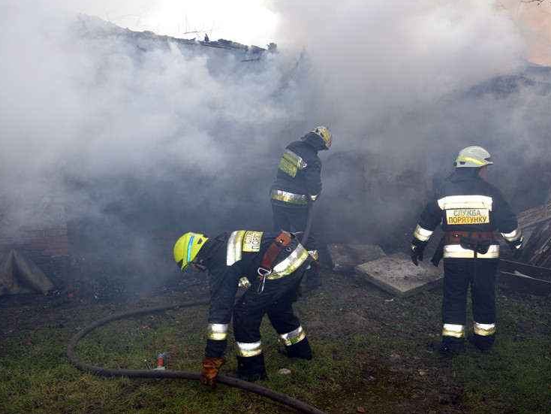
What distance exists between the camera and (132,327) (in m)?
4.45

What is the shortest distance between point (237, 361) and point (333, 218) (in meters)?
4.52

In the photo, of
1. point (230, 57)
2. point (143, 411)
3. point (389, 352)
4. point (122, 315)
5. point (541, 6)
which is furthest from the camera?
point (541, 6)

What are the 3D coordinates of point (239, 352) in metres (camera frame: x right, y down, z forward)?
(-0.32, 1.29, 3.21)

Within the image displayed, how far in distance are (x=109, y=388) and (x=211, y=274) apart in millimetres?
1355

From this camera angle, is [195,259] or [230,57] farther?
[230,57]

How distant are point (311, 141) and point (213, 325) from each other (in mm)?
3404

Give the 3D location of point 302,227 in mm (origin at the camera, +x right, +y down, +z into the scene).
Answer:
(417, 316, 5635)

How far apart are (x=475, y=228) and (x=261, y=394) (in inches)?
106

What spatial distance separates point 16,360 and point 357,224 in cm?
579

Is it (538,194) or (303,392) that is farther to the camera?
(538,194)

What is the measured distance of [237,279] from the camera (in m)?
3.10

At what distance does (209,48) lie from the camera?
6.54m

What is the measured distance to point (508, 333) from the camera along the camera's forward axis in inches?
166

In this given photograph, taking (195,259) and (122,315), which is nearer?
(195,259)

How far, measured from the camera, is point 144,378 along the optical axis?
10.8 feet

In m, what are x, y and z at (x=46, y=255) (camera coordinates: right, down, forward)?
(-3.54, 0.75, 5.57)

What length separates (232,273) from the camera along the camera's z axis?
306 centimetres

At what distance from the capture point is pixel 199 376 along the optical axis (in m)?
3.03

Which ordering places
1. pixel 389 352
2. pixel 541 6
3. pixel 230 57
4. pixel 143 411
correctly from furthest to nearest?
pixel 541 6
pixel 230 57
pixel 389 352
pixel 143 411

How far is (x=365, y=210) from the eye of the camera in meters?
7.34

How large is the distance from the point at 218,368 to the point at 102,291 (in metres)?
3.08

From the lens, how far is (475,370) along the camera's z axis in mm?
3485
